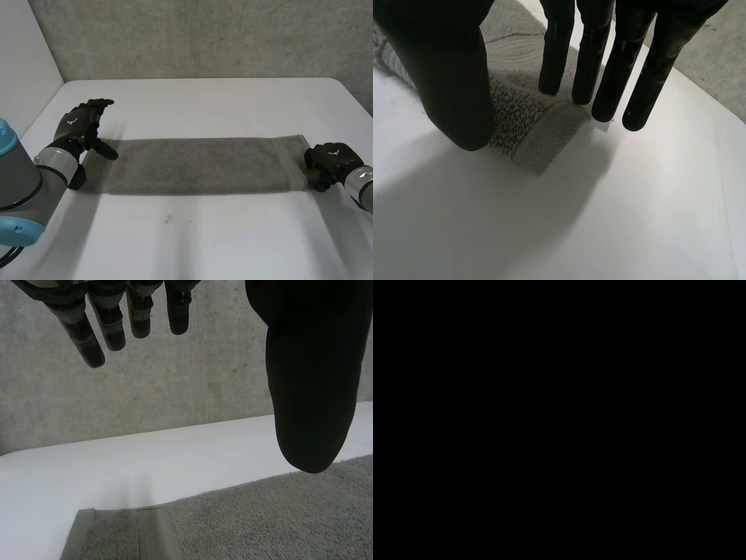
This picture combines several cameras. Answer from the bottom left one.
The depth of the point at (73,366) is 22.1 inches.
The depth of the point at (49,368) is 21.7 inches.
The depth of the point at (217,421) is 27.2 inches.
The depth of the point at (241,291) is 24.7 inches.
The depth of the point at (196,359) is 25.1 inches.
